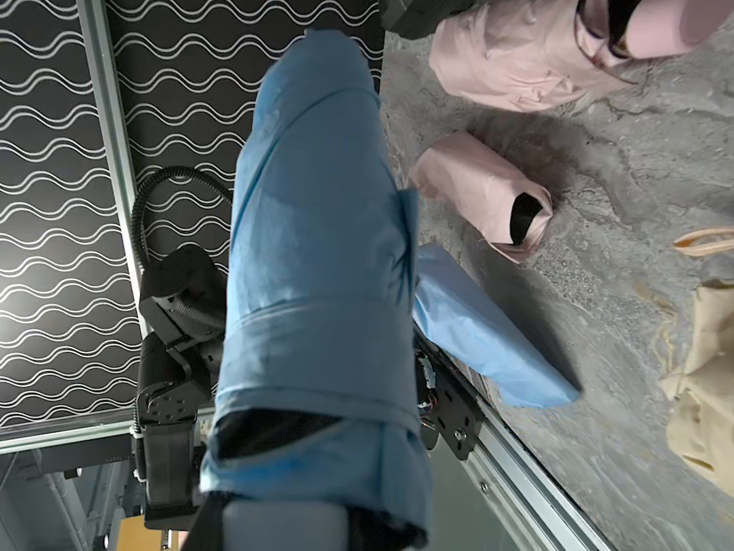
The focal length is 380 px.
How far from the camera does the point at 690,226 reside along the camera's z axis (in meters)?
0.259

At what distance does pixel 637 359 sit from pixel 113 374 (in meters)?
0.754

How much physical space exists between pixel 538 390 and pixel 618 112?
191 millimetres

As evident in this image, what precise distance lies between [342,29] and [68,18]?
1.228 feet

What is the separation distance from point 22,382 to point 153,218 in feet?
1.250

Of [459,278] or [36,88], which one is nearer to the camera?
[459,278]

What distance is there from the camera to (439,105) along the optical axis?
46.4cm

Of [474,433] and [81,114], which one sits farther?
[81,114]

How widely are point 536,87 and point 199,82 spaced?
0.455 metres

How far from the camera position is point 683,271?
0.864 feet

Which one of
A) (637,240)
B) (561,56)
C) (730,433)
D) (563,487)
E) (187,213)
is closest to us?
(730,433)

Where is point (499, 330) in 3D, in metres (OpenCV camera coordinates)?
(0.104, 0.043, 0.345)

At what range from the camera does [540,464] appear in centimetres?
37.1

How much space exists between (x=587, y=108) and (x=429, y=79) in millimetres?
213

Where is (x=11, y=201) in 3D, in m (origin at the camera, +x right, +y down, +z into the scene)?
(-0.523, -0.103, 0.476)

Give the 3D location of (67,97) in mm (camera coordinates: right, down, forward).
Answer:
(-412, -231, 464)

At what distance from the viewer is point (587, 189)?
1.024 feet

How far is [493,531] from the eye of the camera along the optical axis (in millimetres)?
426

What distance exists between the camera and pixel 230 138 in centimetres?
58.2

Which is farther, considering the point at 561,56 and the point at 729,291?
the point at 561,56

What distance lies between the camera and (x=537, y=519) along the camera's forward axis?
0.376m

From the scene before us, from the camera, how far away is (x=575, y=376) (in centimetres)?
33.2

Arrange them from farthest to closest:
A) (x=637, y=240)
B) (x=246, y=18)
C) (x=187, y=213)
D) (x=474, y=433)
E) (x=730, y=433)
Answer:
(x=187, y=213), (x=246, y=18), (x=474, y=433), (x=637, y=240), (x=730, y=433)
